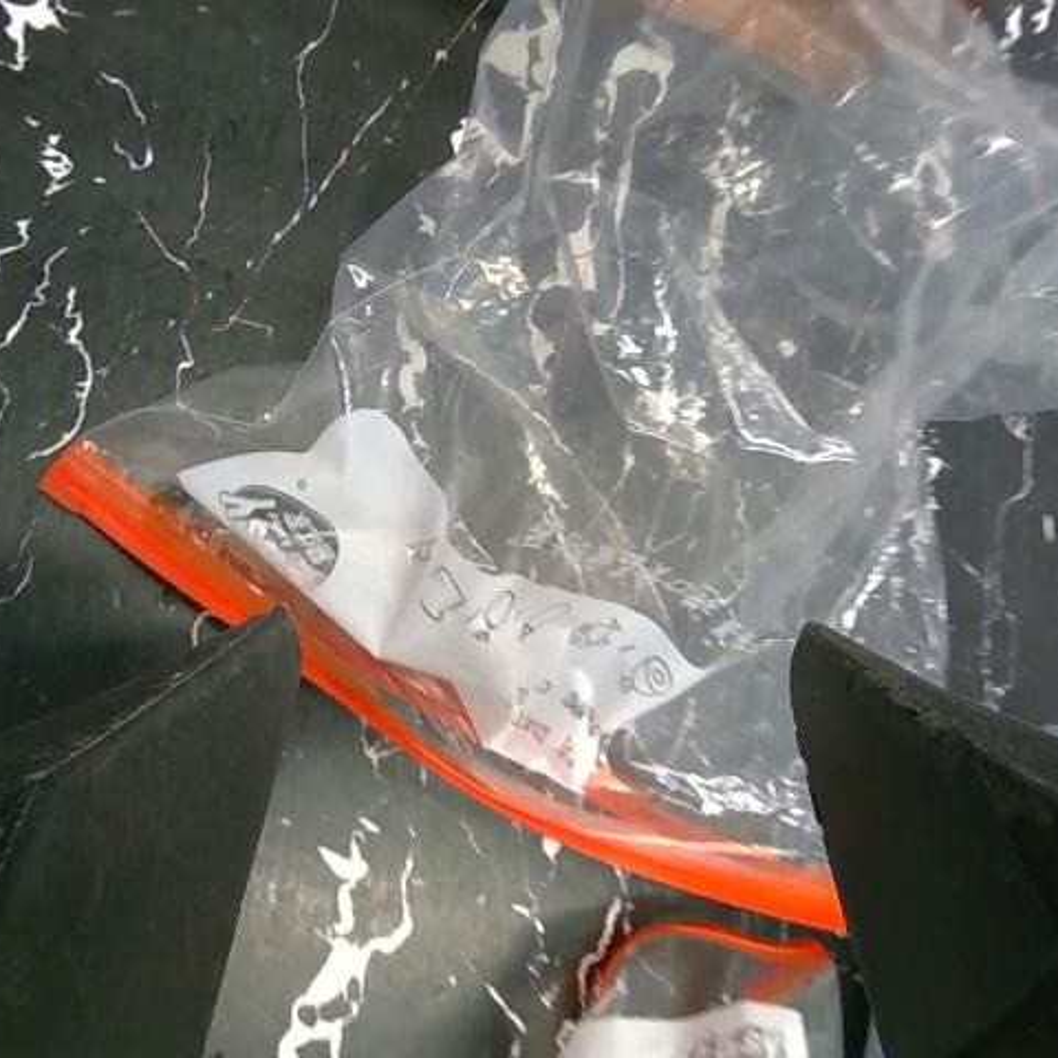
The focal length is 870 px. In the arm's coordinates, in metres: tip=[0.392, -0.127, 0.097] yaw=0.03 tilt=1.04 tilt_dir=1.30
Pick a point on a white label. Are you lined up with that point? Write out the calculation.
White label: at (552, 666)
Spot straight below the gripper: (458, 639)
Offset right in the image ~ 0.026 m
Offset up in the image ~ -0.007 m
Image right, in the arm's axes = (cos(yaw), sin(yaw)) = (cos(0.03), sin(0.03)) = (1.000, 0.030)
Image up, in the arm's axes = (-sin(yaw), cos(yaw)) = (-0.030, 1.000)
Move = offset right * image right + offset up * image up = 0.026 * (1.000, 0.030) + (-0.007) * (-0.030, 1.000) = (0.026, -0.006) m
New position = tip + move = (0.392, -0.127) + (0.026, -0.006) = (0.418, -0.133) m
Distance to move = sqrt(0.026**2 + (-0.006)**2) = 0.027 m
Lined up (within 0.02 m)? 0.027 >= 0.02, so no
